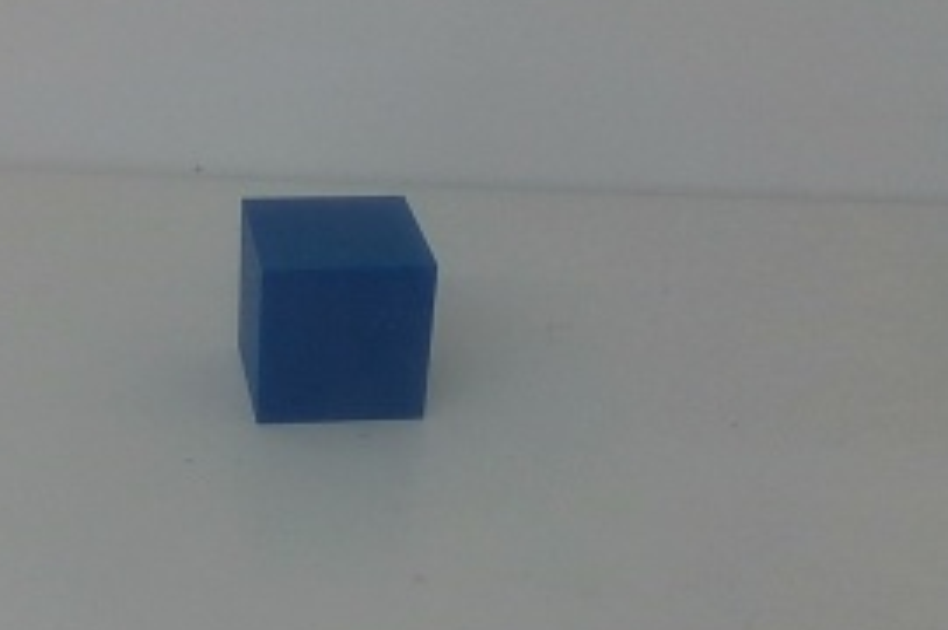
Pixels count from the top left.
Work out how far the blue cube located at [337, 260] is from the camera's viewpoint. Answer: about 44.5 cm
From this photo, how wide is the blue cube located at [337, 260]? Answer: about 5.4 cm
